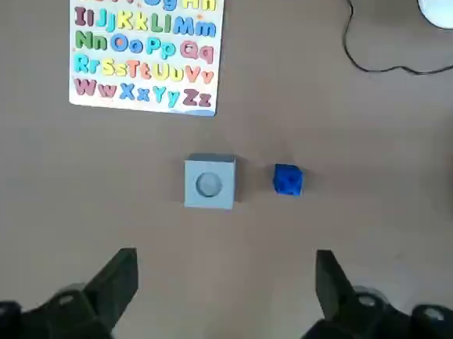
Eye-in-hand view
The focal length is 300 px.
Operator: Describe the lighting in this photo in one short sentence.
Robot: The lighting is soft and fairly dim, with faint shadows beside the blocks.
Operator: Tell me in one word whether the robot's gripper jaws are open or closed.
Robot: Open
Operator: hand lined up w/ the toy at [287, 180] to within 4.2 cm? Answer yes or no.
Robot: no
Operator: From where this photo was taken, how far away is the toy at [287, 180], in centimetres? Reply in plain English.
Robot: In camera coordinates, the toy at [287, 180] has a depth of 56.3 cm.
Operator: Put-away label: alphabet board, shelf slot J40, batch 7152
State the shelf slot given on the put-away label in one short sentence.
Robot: The shelf slot is J40.
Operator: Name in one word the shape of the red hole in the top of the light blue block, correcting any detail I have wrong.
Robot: Round
